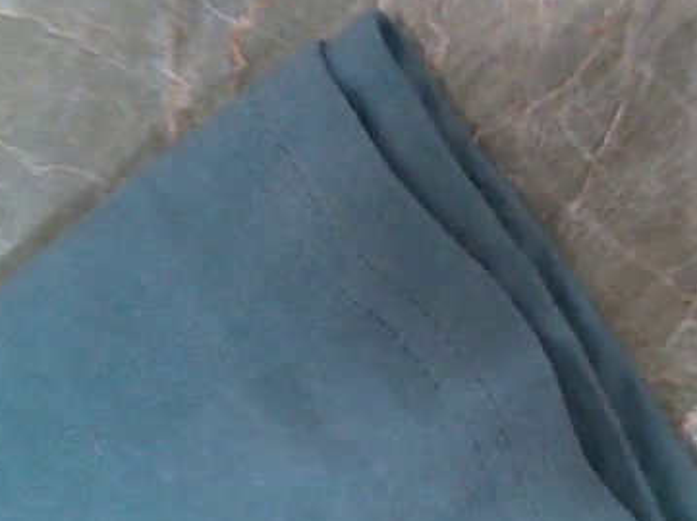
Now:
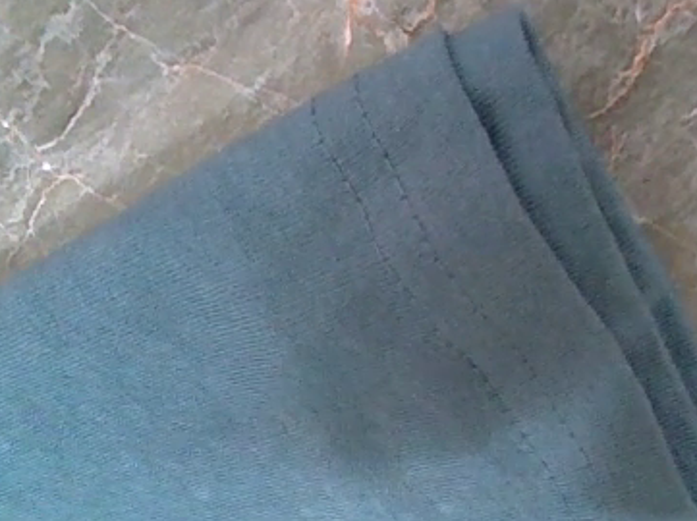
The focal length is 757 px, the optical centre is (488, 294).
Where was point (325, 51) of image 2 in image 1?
[157, 140]
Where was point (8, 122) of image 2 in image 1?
out of view
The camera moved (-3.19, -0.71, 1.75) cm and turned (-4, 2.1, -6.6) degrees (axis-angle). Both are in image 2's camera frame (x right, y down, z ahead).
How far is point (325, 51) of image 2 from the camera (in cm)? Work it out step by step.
Same point in image 1: (157, 140)
Lens distortion: small
With the camera's turn undone = (157, 140) rotated by (4, -2.1, 6.6) degrees = (141, 41)
Disparity in x = 141 − 325 = -184 px
Pixels from centre = 141 − 488 = -347 px
Depth = (focal length × move right − pixels from centre × move ahead) / disparity = (757 × (-3.19) − (-347) × 1.75) / (-184) = (-2414.83 − (-607.25)) / (-184) = -1807.58 / (-184) = 9.8 cm
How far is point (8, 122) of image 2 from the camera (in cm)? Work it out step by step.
Same point in image 1: out of view, so can't triangulate
Depth by eye ≈ 10.5 cm
